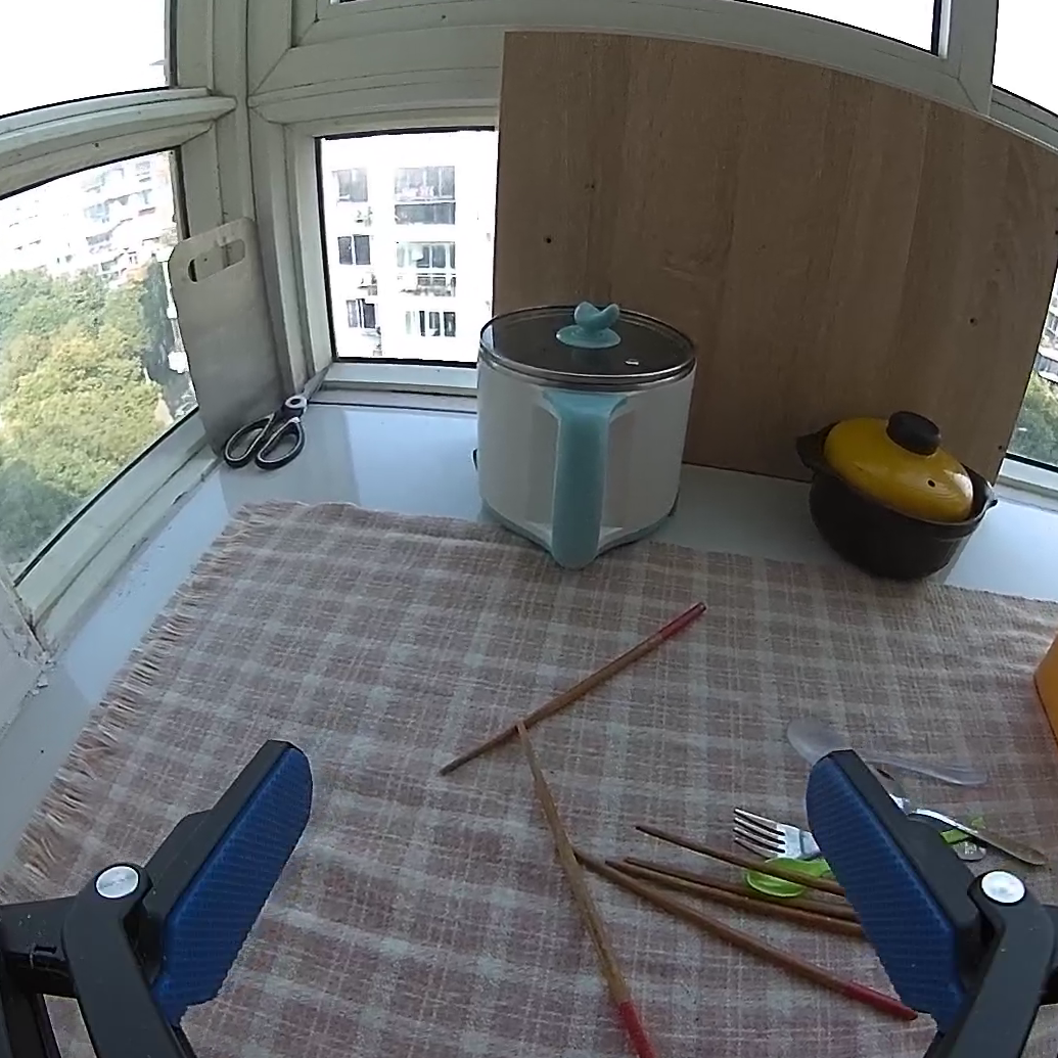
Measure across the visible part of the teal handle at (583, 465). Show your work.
True size ≈ 12.0 cm
Endpoints: (583, 393), (583, 565)
Apparent size = 565 - 393 = 172 px
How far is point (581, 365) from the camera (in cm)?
41.2
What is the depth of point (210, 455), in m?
0.59
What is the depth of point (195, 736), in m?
0.34
